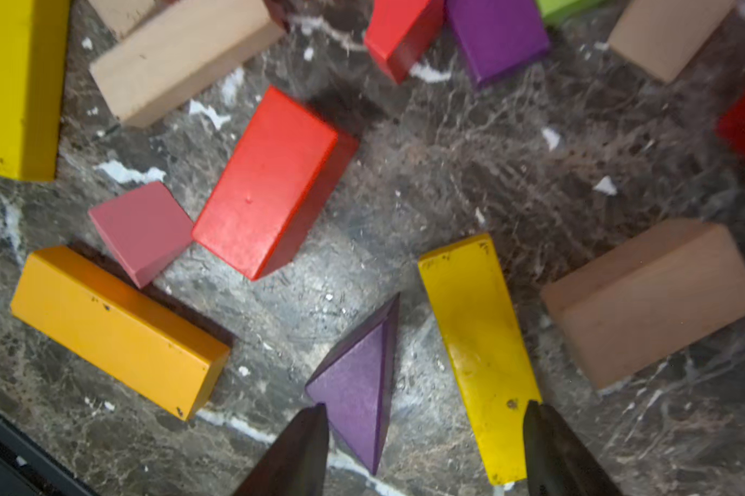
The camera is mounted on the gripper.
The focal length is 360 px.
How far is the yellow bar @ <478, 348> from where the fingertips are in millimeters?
approx 50 mm
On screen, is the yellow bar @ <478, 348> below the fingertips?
no
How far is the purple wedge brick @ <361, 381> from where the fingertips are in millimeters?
approx 42 mm
